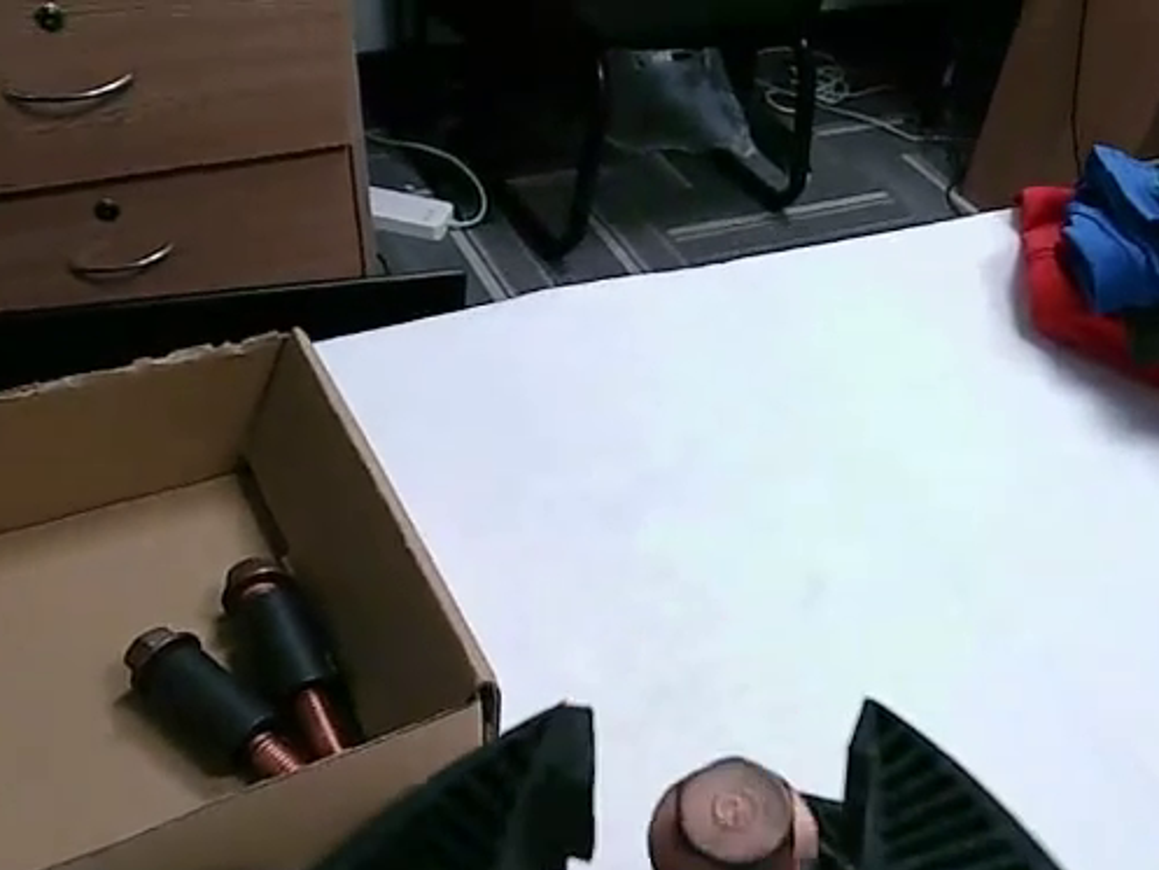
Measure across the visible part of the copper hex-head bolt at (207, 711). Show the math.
True size ≈ 2.3 cm
Endpoints: (182, 738), (237, 681)
Size in pixels = sqrt((237 - 182)^2 + (738 - 681)^2) = 79 px
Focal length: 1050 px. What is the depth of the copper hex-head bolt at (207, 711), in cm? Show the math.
Distance = focal length * true size / size in pixels = 1050 * 2.3 / 79 = 30.6 cm
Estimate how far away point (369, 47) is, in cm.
221.0
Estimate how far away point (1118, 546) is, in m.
0.394
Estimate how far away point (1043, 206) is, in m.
0.522
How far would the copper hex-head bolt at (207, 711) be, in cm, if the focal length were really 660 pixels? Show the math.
Distance = focal length * true size / size in pixels = 660 * 2.3 / 79 = 19.2 cm
